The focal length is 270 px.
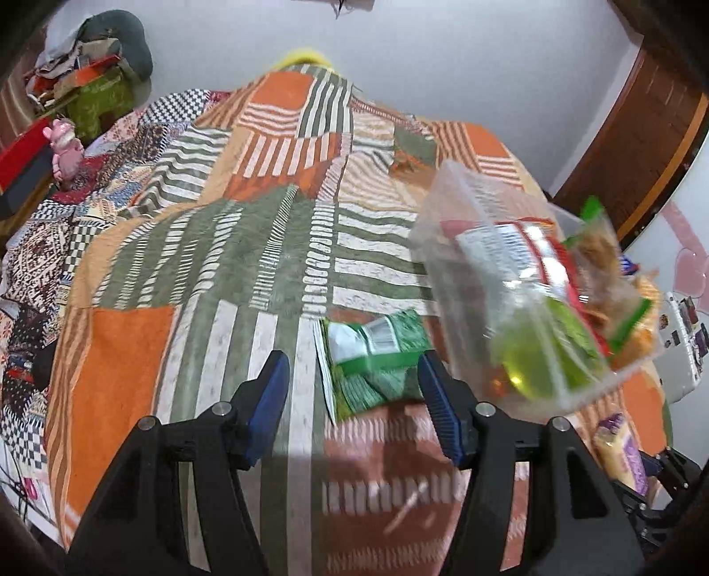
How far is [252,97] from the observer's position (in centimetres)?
43.4

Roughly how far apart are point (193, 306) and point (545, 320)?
0.553 ft

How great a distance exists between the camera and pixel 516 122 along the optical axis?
1.353m

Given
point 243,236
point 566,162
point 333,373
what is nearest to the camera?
point 333,373

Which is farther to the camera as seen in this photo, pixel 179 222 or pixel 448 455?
pixel 179 222

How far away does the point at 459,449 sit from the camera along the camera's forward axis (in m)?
0.063

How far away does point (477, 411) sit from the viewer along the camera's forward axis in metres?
0.072

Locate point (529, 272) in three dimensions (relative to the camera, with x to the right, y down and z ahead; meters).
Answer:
(0.097, -0.008, 0.130)

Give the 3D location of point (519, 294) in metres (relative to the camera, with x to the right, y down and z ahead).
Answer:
(0.068, 0.003, 0.099)

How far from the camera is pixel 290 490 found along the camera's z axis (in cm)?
9.9

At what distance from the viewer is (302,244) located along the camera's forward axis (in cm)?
18.2

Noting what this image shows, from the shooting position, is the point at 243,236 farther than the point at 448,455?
Yes

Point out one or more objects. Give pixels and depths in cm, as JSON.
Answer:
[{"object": "green snack packet", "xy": [377, 359], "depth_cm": 12.6}]

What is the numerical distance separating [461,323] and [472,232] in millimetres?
51

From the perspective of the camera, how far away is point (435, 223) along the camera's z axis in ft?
0.585

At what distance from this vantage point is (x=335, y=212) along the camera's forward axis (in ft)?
0.705

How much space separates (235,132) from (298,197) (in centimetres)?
30.6

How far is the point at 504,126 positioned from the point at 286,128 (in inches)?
65.51
